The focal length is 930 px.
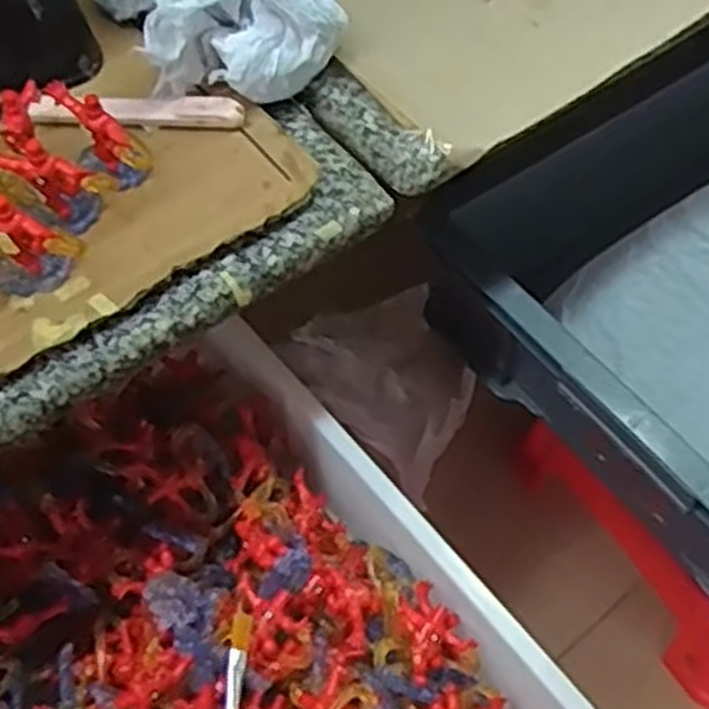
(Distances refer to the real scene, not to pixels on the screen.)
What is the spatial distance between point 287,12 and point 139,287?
0.164m

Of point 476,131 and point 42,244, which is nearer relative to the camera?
point 42,244

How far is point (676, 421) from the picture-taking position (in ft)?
2.208

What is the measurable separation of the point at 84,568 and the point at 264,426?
0.449 ft

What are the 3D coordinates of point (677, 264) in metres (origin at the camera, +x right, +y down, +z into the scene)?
(0.259, -0.072, 0.734)

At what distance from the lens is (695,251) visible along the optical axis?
74.2cm

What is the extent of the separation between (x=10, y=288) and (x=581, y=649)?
34.81 inches

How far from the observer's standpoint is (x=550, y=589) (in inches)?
45.29

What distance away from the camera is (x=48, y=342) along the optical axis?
0.437 m

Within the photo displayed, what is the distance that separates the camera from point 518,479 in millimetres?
1190

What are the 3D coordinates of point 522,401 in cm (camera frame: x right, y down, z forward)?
(12.6, 3.5, 69.9)

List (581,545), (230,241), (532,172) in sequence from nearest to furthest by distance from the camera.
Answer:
(230,241)
(532,172)
(581,545)

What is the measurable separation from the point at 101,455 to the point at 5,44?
0.254 metres

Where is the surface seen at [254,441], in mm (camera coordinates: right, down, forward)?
(-62, 53, 587)

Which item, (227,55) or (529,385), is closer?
(227,55)

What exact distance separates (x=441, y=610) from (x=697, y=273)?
0.364 meters

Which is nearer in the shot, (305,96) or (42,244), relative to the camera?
(42,244)

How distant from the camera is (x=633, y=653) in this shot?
109.5 centimetres

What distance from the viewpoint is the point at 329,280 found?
4.545 feet

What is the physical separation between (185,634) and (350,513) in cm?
12.4

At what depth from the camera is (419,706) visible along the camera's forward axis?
535 mm

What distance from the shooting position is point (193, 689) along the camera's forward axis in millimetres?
529

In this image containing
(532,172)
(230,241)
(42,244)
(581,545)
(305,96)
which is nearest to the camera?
(42,244)
